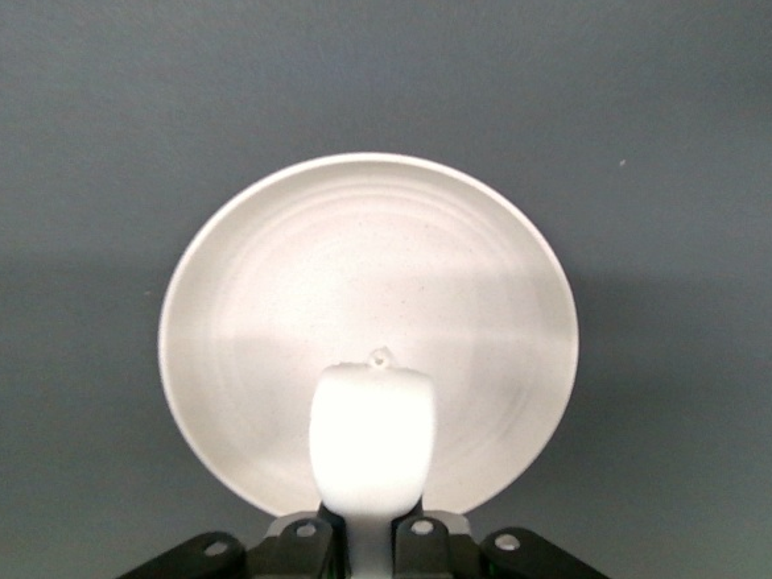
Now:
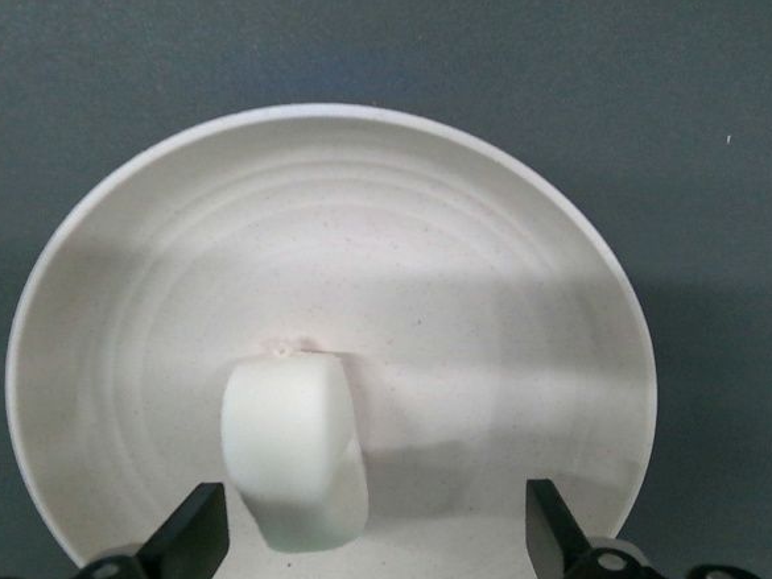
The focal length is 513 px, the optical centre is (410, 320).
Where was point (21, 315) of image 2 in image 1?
[170, 287]
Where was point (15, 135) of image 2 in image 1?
[153, 167]
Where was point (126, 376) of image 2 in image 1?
[225, 328]
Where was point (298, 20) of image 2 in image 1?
[344, 91]
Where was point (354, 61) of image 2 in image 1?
[380, 117]
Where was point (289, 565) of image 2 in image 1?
hidden
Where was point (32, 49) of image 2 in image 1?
[169, 112]
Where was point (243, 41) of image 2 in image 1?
[307, 105]
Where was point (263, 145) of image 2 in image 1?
[326, 176]
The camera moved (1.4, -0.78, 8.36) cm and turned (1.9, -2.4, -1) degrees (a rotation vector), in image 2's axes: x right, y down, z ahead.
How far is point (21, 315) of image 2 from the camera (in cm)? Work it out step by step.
In image 1: (170, 287)
Lens distortion: small
Corrected for the turn = (170, 287) rotated by (-1.9, 2.4, 1) degrees = (197, 301)
Shift in x = 197 - 21 = 176 px
Pixels from centre = 197 - 410 = -213 px
Depth = (focal length * move right - pixels from centre * move ahead) / shift = (513 * 1.4 - (-213) * 8.36) / 176 = (718.2 - (-1780.68)) / 176 = 2498.88 / 176 = 14.2 cm
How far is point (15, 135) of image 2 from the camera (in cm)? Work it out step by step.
In image 1: (153, 167)
Lens distortion: small
Corrected for the turn = (153, 167) rotated by (-1.9, 2.4, 1) degrees = (184, 184)
Shift in x = 184 - 15 = 169 px
Pixels from centre = 184 - 410 = -226 px
Depth = (focal length * move right - pixels from centre * move ahead) / shift = (513 * 1.4 - (-226) * 8.36) / 169 = (718.2 - (-1889.36)) / 169 = 2607.56 / 169 = 15.4 cm
